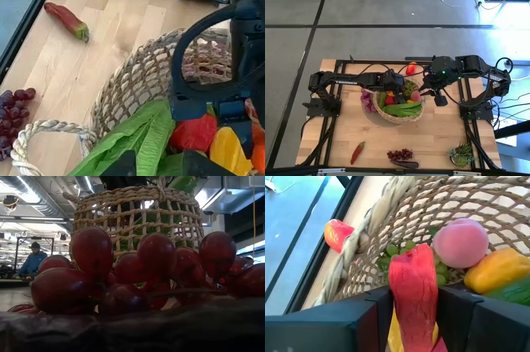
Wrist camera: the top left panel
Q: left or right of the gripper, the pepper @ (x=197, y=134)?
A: right
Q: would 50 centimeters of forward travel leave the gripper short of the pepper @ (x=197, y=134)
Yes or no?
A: No.
